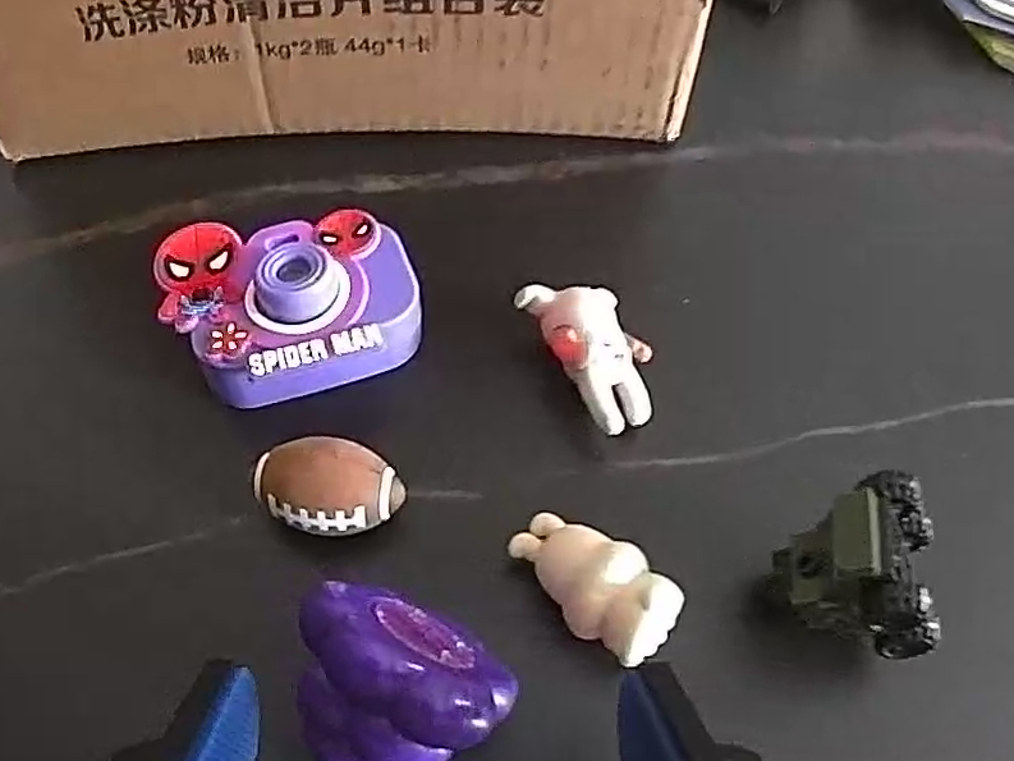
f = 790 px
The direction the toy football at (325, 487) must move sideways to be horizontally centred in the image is right.
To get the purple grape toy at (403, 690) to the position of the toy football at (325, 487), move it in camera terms 17 mm left, 31 mm up and 37 mm forward.
